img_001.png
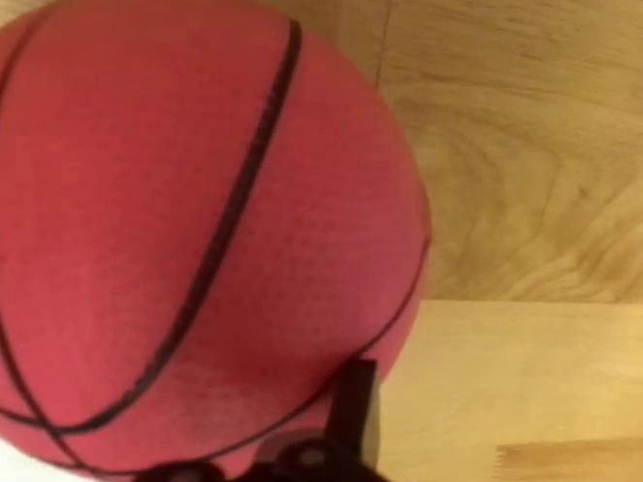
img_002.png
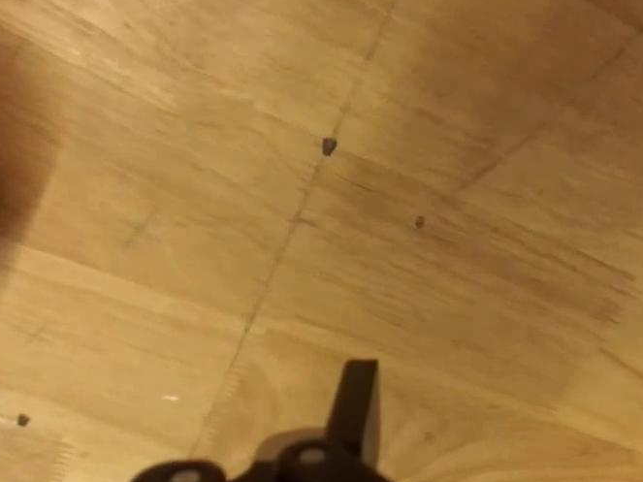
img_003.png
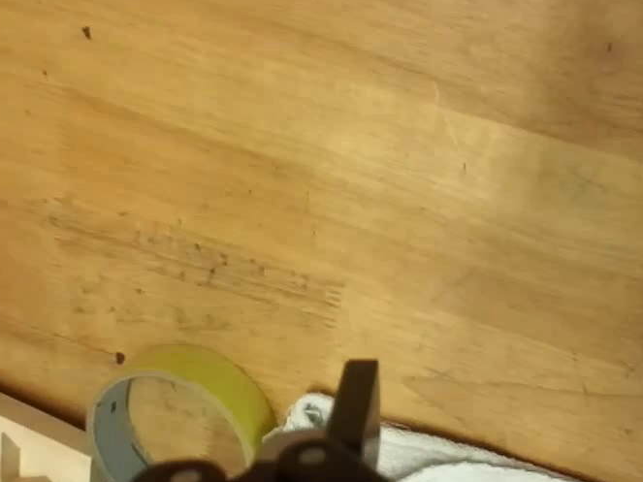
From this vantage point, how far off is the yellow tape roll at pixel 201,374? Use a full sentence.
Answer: By my estimate, the yellow tape roll at pixel 201,374 is 31.4 cm from the camera.
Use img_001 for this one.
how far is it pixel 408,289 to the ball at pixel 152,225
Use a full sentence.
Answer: As the crow flies, pixel 408,289 to the ball at pixel 152,225 is 5.9 cm.
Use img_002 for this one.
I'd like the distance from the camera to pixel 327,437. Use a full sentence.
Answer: The estimated depth of pixel 327,437 from the camera is 12.3 cm.
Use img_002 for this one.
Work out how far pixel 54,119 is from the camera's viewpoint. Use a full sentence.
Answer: The distance between the camera and pixel 54,119 comes out to 24.3 cm.
